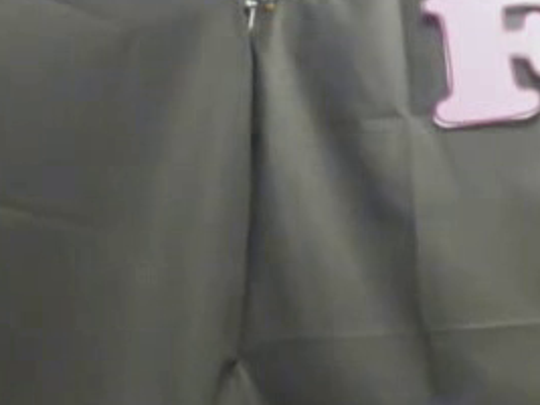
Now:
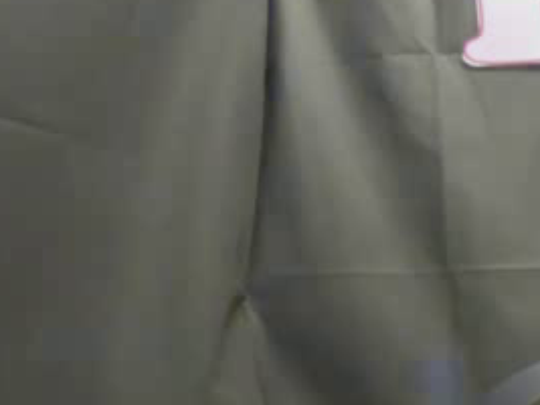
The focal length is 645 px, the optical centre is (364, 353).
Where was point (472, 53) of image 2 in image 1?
[442, 114]
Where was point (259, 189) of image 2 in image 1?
[250, 255]
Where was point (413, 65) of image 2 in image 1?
[388, 129]
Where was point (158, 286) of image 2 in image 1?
[153, 354]
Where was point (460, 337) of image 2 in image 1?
[437, 392]
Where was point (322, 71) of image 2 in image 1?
[304, 139]
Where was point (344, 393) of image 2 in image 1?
out of view
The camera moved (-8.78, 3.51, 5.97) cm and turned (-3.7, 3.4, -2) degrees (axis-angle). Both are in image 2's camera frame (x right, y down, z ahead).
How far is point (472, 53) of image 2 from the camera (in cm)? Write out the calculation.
Same point in image 1: (442, 114)
Lens distortion: too large to triangulate
Estimated depth ~ 98.9 cm
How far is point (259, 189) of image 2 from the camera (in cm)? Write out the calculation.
Same point in image 1: (250, 255)
Lens distortion: too large to triangulate
Estimated depth ~ 106.6 cm
